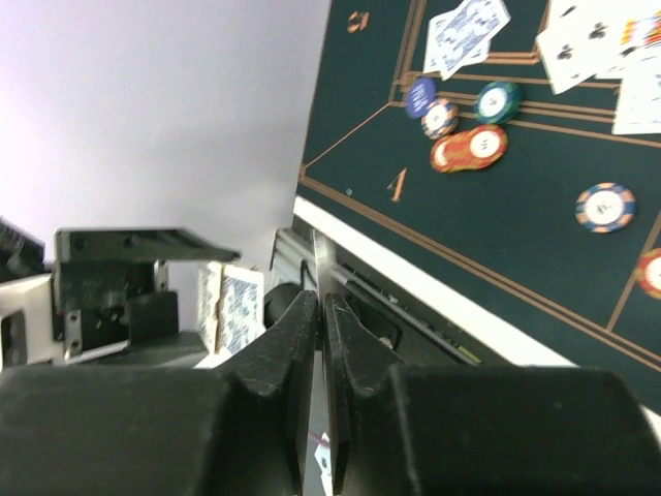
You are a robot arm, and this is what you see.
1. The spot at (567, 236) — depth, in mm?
~361mm.
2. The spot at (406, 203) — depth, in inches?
~21.0in.
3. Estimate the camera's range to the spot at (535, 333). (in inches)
~15.2in.
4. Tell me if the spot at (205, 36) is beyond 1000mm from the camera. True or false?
False.
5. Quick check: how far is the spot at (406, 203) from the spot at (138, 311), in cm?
~34.4cm.
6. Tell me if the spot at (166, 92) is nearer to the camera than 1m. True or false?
True.
